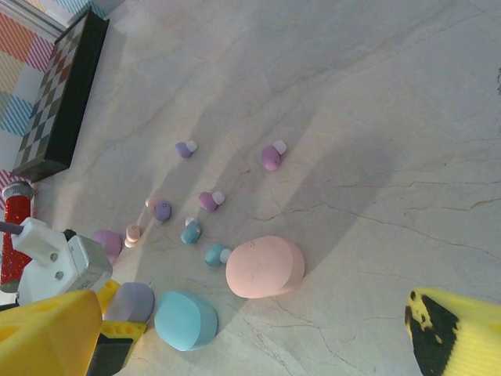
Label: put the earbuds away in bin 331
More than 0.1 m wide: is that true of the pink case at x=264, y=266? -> no
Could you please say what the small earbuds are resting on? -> A marble-patterned surface
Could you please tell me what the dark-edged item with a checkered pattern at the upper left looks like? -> A checkered board
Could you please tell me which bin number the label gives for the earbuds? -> 331
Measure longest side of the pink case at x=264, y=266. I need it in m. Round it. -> ~0.06 m
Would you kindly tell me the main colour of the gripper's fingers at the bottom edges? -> Yellow
